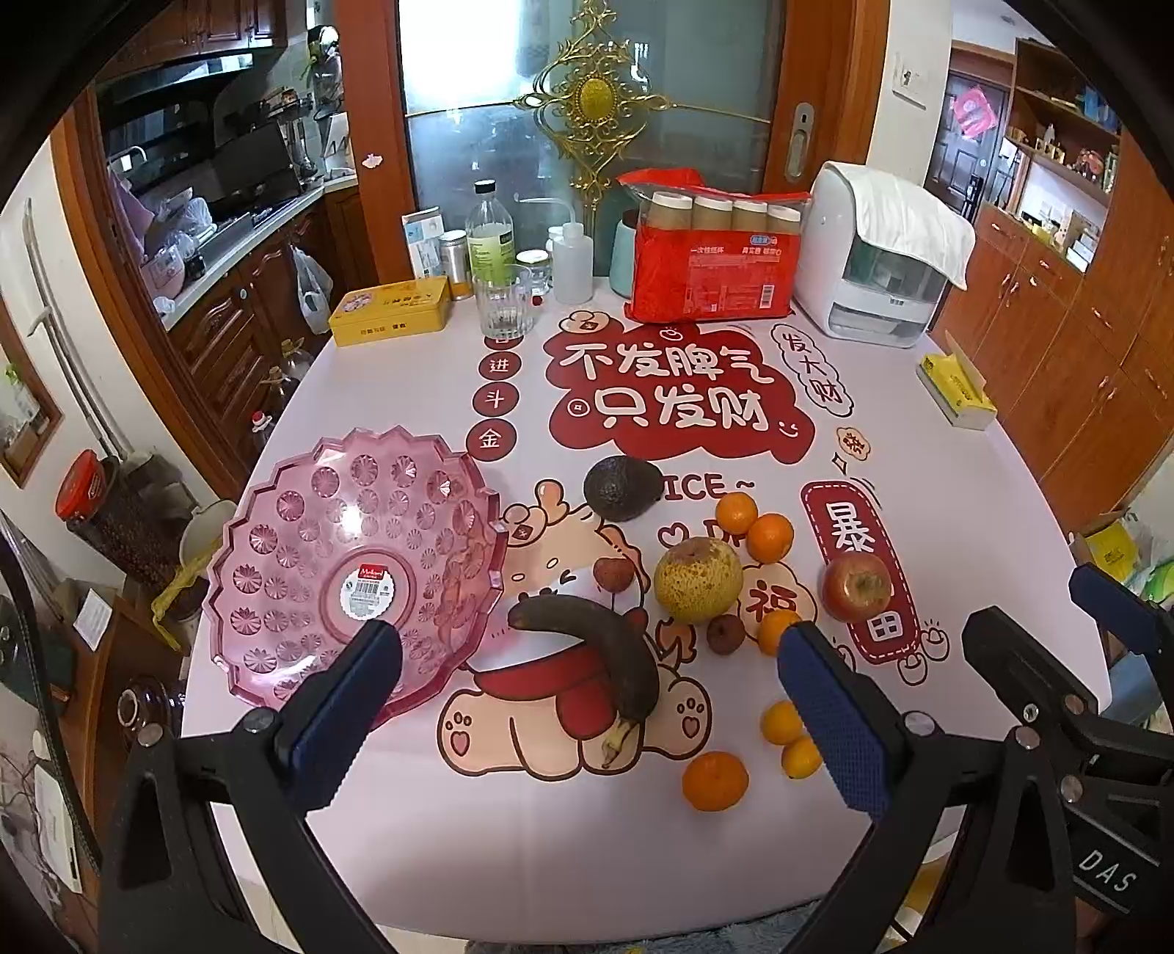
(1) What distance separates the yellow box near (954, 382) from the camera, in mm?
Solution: Roughly 514mm
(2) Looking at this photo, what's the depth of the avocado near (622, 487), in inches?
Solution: Roughly 15in
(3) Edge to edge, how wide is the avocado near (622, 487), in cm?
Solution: Roughly 7cm
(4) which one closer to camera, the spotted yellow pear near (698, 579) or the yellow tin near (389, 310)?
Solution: The spotted yellow pear
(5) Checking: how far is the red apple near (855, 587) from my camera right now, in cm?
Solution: Roughly 32cm
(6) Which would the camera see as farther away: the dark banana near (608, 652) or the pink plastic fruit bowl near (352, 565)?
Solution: The pink plastic fruit bowl
